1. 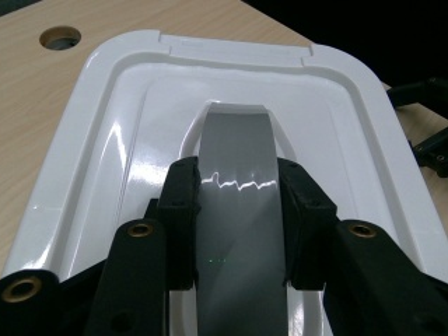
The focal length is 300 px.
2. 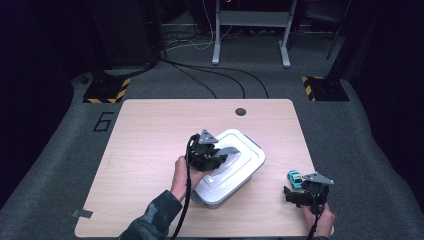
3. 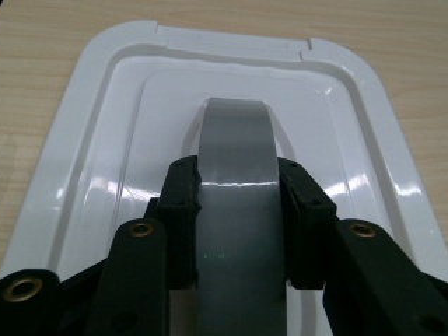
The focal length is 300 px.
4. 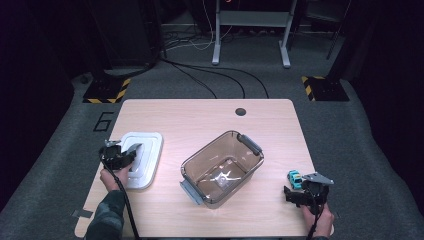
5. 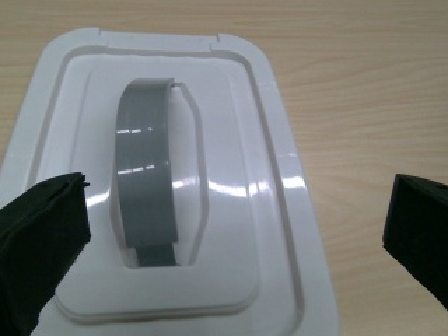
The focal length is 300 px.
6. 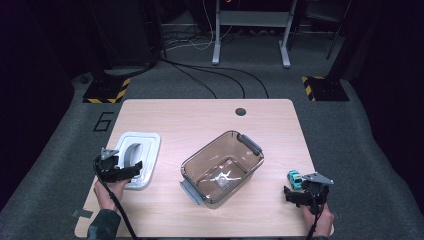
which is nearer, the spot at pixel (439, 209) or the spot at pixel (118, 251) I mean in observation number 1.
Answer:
the spot at pixel (118, 251)
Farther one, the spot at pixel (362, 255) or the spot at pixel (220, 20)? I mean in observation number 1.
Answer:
the spot at pixel (220, 20)
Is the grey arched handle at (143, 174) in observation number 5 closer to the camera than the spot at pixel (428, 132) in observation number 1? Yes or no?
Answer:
yes
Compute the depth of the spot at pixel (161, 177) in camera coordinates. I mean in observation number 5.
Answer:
13.5 cm
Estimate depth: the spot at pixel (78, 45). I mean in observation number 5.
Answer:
21.8 cm
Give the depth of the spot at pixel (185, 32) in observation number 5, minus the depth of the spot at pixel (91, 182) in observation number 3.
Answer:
12.4 cm
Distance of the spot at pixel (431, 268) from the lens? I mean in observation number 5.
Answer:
7.4 cm
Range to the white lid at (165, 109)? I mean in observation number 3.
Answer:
16.0 cm
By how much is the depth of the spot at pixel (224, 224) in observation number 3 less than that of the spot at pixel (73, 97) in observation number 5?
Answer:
11.7 cm
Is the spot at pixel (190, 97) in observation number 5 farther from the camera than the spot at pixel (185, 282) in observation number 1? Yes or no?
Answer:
yes
